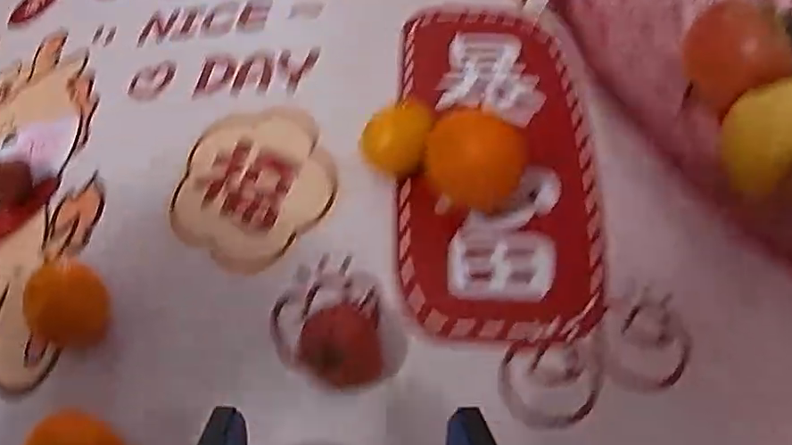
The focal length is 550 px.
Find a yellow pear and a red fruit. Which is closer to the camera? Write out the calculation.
Yellow pear: pixel (791, 137), depth ~ 16.0 cm
Red fruit: pixel (341, 350), depth ~ 18.5 cm
Compare the depths: 16.0 < 18.5
Answer: yellow pear
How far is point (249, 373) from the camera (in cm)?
21.3
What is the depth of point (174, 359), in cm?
21.9
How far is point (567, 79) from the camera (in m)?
0.262
